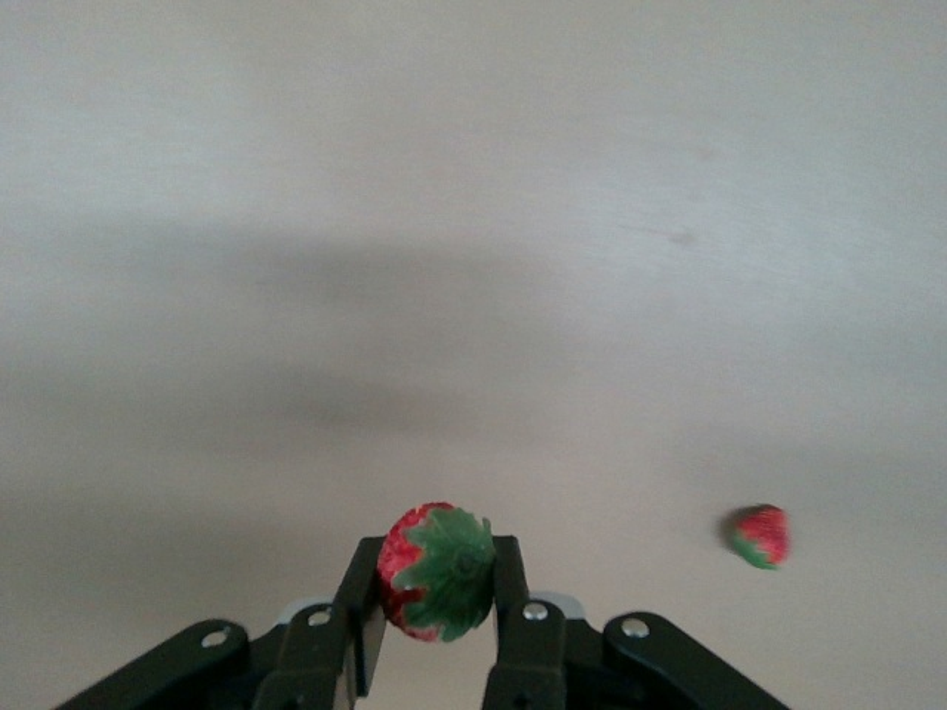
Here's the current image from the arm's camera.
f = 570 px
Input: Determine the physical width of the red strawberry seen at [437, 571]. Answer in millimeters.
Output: 29 millimeters.
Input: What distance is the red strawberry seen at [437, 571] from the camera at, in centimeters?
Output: 13.5 centimeters.
